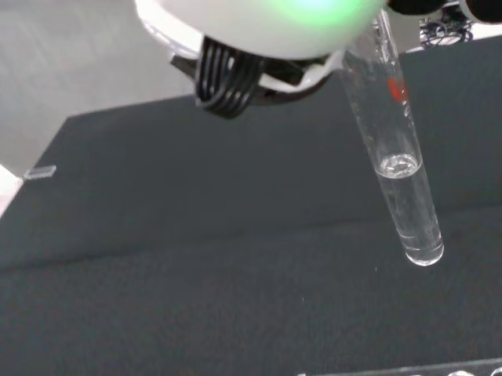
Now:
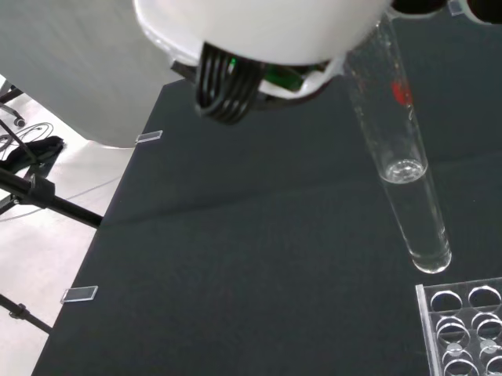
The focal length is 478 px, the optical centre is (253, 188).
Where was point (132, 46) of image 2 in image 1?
[51, 77]
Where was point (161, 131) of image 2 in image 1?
[54, 168]
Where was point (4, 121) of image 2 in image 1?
out of view
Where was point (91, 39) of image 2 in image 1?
[6, 65]
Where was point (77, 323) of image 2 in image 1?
out of view
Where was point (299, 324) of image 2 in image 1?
out of view
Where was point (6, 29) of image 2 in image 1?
out of view
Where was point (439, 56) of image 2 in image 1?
[351, 113]
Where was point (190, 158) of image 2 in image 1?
[80, 201]
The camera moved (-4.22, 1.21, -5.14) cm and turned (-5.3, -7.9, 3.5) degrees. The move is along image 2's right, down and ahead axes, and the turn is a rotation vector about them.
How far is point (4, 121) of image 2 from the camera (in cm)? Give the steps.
Same point in image 1: out of view, so can't triangulate
Estimated depth ≈ 292.1 cm
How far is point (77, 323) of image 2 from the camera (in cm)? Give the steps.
Same point in image 1: out of view, so can't triangulate
Estimated depth ≈ 53.9 cm
